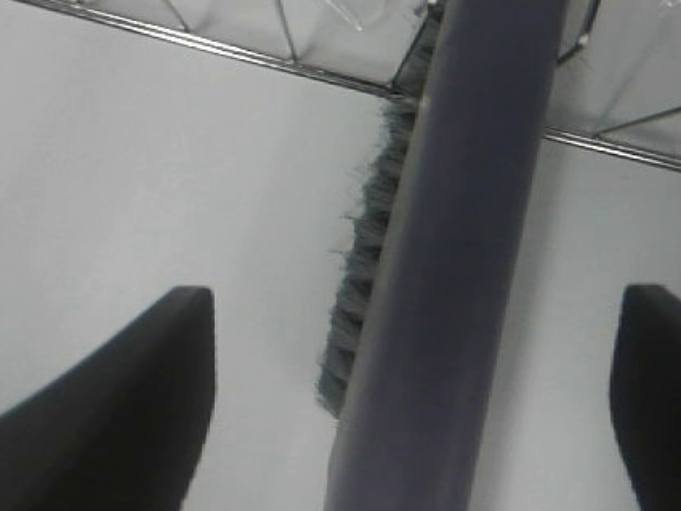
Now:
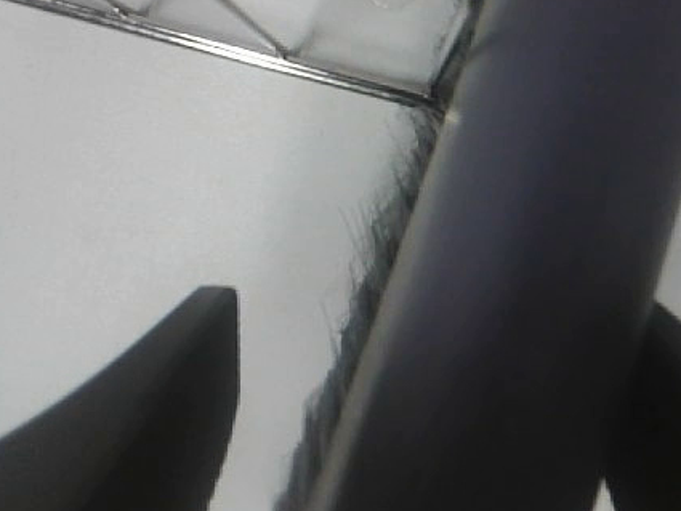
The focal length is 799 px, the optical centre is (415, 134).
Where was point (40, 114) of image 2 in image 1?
[122, 100]
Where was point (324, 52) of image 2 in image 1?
[318, 59]
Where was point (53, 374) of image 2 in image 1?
[127, 281]
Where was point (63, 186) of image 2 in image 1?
[137, 150]
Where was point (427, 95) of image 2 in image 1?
[389, 88]
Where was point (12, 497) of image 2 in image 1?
on the gripper
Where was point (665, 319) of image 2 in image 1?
on the gripper
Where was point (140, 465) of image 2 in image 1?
on the gripper
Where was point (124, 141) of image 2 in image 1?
[180, 119]
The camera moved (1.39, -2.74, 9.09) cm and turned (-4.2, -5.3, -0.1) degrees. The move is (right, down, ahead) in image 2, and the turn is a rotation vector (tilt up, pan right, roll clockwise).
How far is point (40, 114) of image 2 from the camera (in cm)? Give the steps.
Same point in image 1: (122, 100)
Lens distortion: small
Without the rotation = (122, 100) rotated by (4.2, 5.3, 0.1) degrees = (202, 42)
Disparity in x = 202 - 40 = 162 px
Pixels from centre = 202 - 415 = -213 px
Depth = (focal length * move right - pixels from centre * move ahead) / disparity = (799 * 1.39 - (-213) * 9.09) / 162 = (1110.61 - (-1936.17)) / 162 = 3046.78 / 162 = 18.8 cm
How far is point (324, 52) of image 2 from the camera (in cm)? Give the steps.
Same point in image 1: (318, 59)
Lens distortion: small
Without the rotation = (318, 59) rotated by (4.2, 5.3, 0.1) degrees = (392, 0)
Disparity in x = 392 - 324 = 68 px
Pixels from centre = 392 - 415 = -23 px
Depth = (focal length * move right - pixels from centre * move ahead) / disparity = (799 * 1.39 - (-23) * 9.09) / 68 = (1110.61 - (-209.07)) / 68 = 1319.68 / 68 = 19.4 cm
